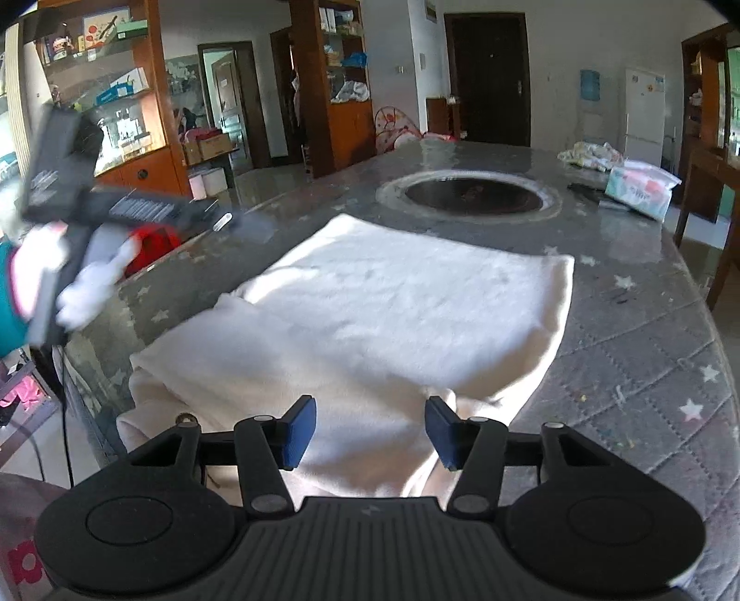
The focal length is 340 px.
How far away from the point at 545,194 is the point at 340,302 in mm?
452

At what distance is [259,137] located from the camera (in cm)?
434.2

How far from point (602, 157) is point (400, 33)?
3.389m

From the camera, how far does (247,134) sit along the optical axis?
4.355 m

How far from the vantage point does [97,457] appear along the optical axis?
0.172m

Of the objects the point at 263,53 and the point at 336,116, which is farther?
the point at 263,53

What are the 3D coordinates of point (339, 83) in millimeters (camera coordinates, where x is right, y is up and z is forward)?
(-362, 2625, 3126)

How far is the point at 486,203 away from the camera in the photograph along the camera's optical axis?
1.597ft

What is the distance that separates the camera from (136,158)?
1.549 meters

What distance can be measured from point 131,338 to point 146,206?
189 mm

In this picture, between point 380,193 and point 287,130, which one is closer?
point 380,193

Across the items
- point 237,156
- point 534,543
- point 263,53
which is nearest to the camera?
point 534,543

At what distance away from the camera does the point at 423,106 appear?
334.2 centimetres

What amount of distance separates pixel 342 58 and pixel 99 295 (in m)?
4.027

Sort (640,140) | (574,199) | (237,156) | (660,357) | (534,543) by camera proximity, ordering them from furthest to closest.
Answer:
(237,156) > (640,140) > (574,199) > (660,357) > (534,543)

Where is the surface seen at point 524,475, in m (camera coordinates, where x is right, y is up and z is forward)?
(0.072, -0.073, 0.138)

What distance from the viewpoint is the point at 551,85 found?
301.4 cm

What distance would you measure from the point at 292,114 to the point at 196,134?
1.297 metres

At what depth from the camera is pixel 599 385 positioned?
0.189 m

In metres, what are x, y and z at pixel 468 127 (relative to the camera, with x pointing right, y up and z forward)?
(1.318, 2.625, 4.010)

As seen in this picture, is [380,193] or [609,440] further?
[380,193]

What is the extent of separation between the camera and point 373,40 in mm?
2919

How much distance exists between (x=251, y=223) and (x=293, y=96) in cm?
457.9
